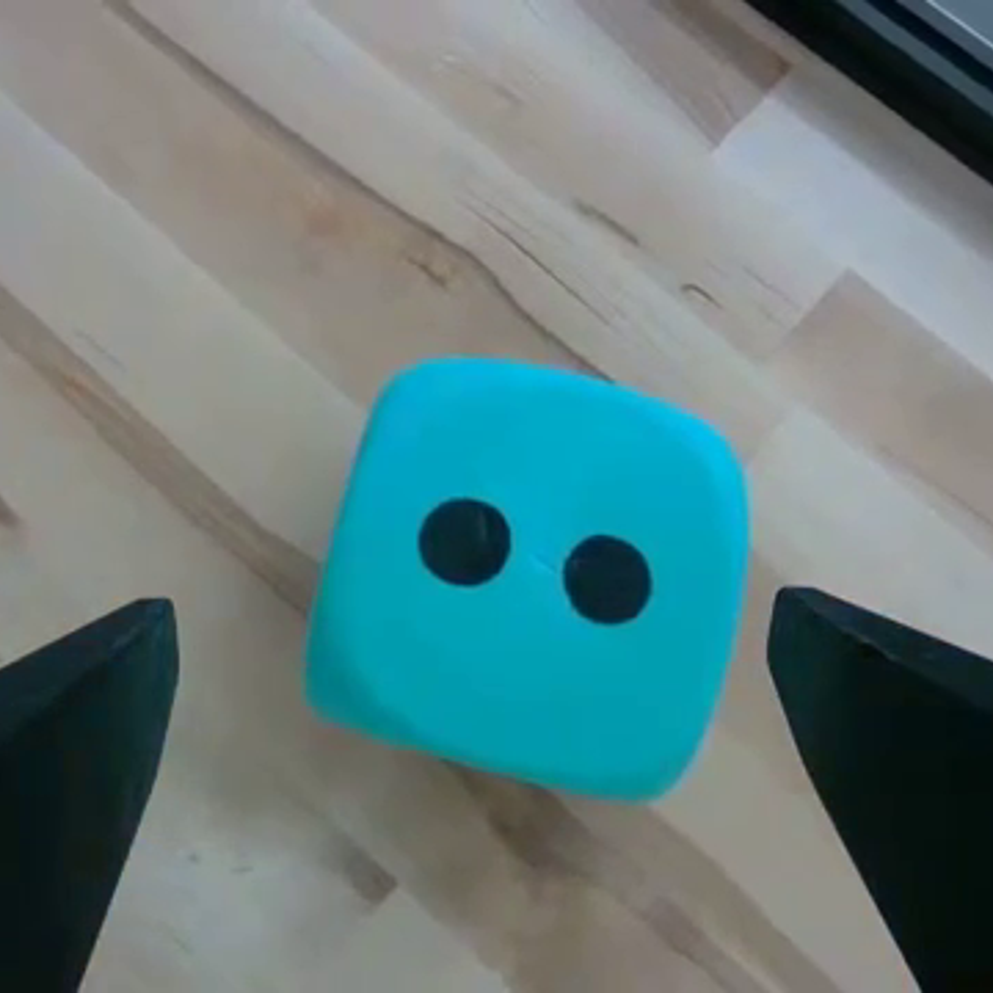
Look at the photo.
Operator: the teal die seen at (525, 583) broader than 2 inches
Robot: Yes
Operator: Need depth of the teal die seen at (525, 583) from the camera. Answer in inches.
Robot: 6.8
